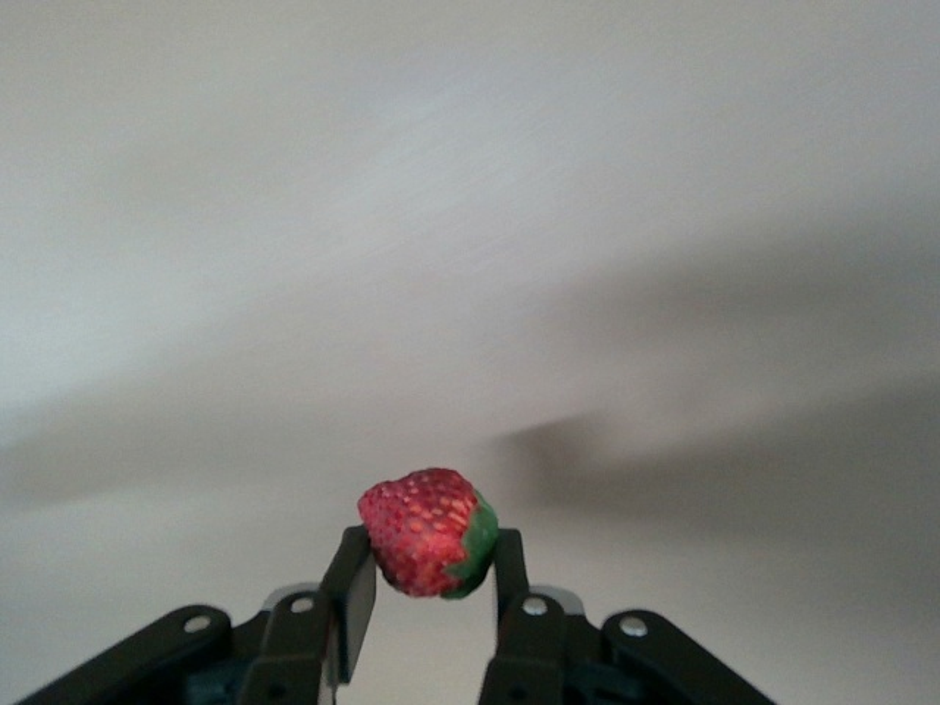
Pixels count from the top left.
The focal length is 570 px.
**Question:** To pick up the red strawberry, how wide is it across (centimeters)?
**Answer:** About 3.1 cm

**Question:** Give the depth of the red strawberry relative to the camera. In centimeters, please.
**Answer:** About 13.7 cm

